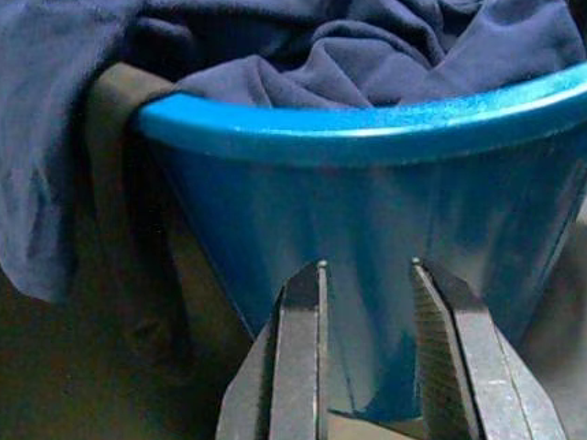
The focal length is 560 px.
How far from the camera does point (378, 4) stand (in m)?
0.237

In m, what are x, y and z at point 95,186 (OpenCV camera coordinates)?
(-0.071, -0.012, 0.198)

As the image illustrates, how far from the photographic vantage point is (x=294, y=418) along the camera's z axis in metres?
0.069

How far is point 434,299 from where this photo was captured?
0.292 ft

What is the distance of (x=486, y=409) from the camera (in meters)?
0.069

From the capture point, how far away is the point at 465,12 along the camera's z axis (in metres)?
0.262

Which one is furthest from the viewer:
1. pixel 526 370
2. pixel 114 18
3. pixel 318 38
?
pixel 318 38

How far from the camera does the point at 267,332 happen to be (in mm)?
83

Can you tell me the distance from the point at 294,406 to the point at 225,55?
18.3 centimetres

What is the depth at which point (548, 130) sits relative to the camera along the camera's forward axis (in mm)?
149

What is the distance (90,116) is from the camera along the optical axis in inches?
7.13

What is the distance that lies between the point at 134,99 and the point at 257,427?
5.02 inches

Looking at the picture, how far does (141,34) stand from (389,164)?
102 mm

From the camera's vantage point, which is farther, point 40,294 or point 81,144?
point 40,294

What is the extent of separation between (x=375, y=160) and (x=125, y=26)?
0.310ft

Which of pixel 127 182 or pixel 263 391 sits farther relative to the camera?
pixel 127 182

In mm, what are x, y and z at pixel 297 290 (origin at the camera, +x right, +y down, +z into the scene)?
(1, 12, 93)

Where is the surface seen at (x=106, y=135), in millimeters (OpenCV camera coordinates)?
(-61, -28, 180)

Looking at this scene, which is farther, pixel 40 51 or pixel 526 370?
pixel 40 51

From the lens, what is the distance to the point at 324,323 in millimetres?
85

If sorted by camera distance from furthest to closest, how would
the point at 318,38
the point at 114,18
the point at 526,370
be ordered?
the point at 318,38 → the point at 114,18 → the point at 526,370

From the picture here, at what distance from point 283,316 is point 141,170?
13.5cm

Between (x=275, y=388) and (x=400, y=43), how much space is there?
0.193 m
